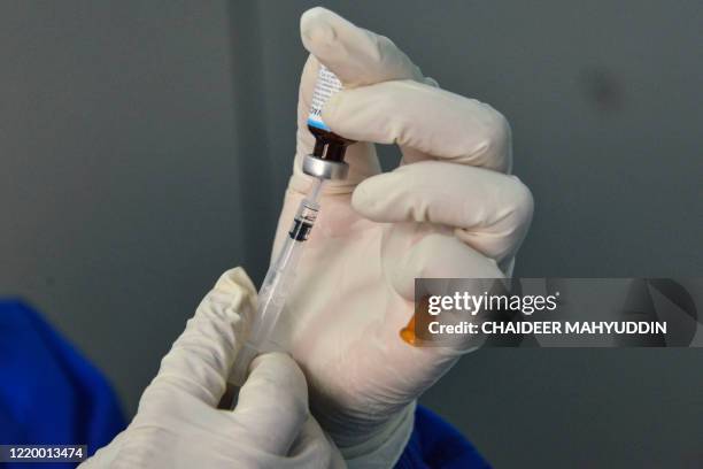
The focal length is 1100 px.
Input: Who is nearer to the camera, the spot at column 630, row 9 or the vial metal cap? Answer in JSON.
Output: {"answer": "vial metal cap"}
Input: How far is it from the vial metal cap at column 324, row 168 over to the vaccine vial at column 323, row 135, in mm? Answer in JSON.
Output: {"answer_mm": 11}
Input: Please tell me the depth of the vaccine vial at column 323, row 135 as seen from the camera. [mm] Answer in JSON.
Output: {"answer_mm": 317}
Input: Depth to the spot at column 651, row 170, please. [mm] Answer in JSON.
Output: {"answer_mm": 437}
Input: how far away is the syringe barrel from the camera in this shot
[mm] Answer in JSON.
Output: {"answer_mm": 341}
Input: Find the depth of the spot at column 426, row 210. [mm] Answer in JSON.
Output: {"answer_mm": 303}
